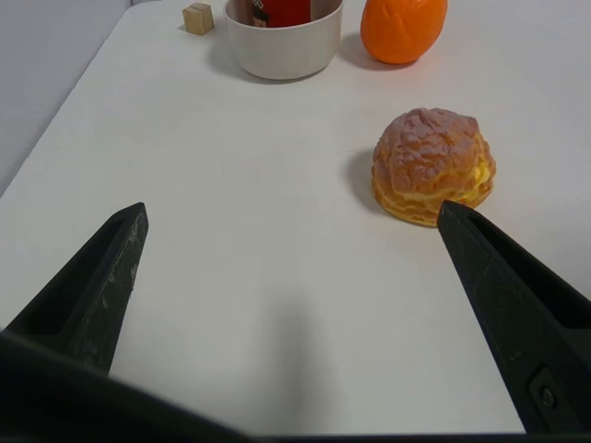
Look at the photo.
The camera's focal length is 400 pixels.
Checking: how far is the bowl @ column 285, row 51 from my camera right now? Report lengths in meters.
About 0.345 m
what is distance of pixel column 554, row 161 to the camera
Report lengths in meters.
About 0.297 m
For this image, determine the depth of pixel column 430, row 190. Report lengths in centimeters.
About 23.7 cm
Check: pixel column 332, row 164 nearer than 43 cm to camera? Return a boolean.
True
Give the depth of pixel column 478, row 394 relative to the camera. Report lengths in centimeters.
About 19.8 cm
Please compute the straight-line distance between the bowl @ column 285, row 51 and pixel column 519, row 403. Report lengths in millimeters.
About 322 mm
